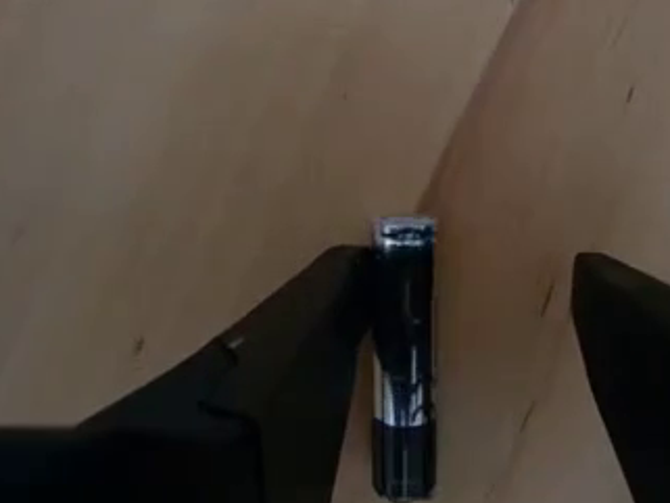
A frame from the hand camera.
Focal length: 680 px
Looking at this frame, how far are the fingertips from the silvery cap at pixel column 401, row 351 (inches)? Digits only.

0.7

